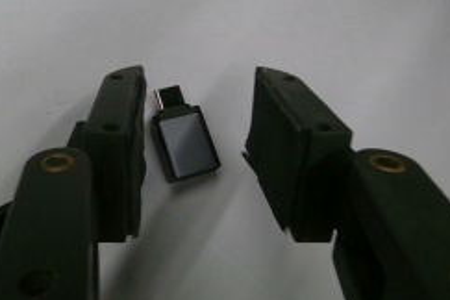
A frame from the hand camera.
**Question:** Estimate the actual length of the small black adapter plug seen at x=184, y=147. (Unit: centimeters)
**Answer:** Roughly 2.7cm.

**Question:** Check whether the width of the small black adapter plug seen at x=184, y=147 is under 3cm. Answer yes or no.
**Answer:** Yes.

